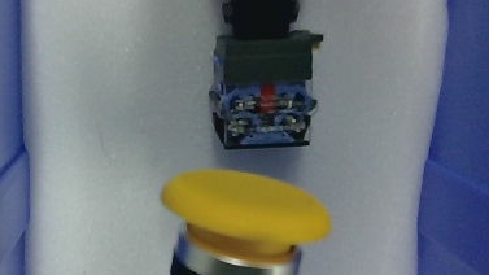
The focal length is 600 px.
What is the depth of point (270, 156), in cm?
25.3
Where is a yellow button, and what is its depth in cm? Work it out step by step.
Position in the image: (240, 205)
Endpoints: (162, 190), (330, 223)
Size in the image = √((330 − 162)² + (223 − 190)²) = 171 px
Real size ≈ 4.1 cm
Depth = focal length × real size ÷ size in the image = 600 × 4.1 ÷ 171 = 14.4 cm
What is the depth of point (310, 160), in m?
0.254
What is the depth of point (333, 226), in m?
0.259
